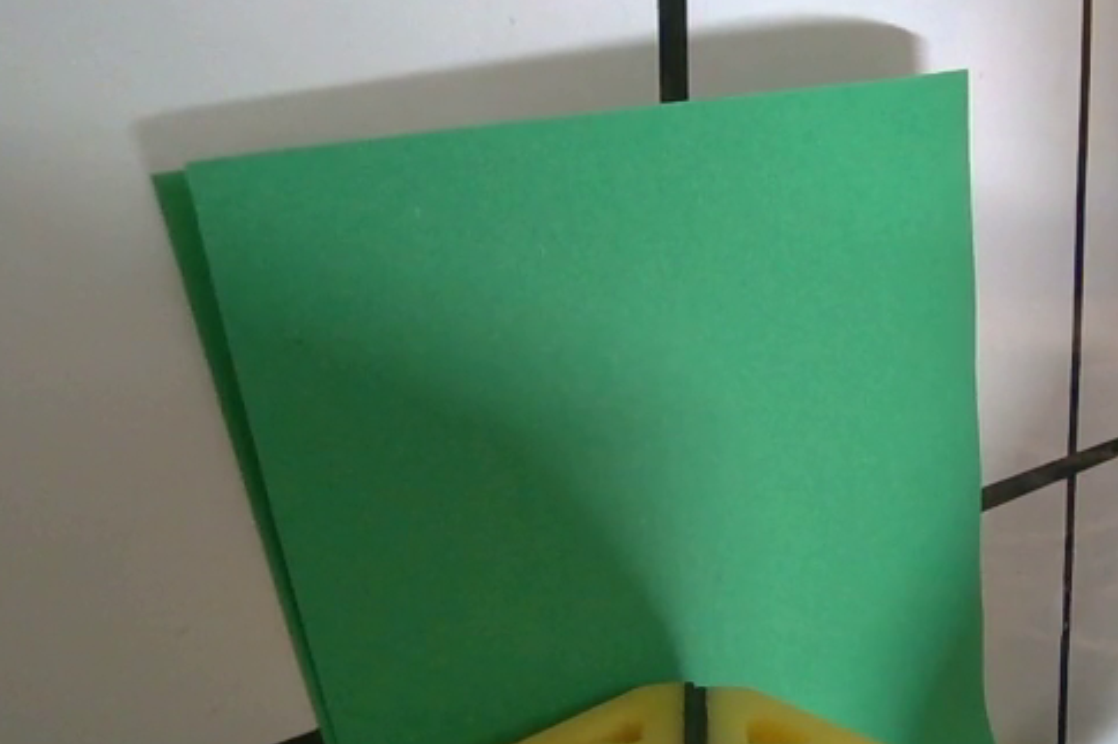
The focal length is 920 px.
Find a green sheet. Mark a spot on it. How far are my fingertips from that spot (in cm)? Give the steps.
Where the fingertips would meet: pixel (694, 733), depth ≈ 9.4 cm
Green sheet: pixel (600, 397), depth ≈ 7.7 cm
Forward = object depth - fingertip depth = 7.7 - 9.4 = -1.7 cm
Right of the fingertips ≈ -0.8 cm
Down from the fingertips ≈ -3.5 cm
Straight-line distance = √(forward² + right² + down²) = √((-1.7)² + (-0.8)² + (-3.5)²) = 4.0 cm
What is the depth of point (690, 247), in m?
0.082
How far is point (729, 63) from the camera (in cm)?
8.5
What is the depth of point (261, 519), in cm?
6.0
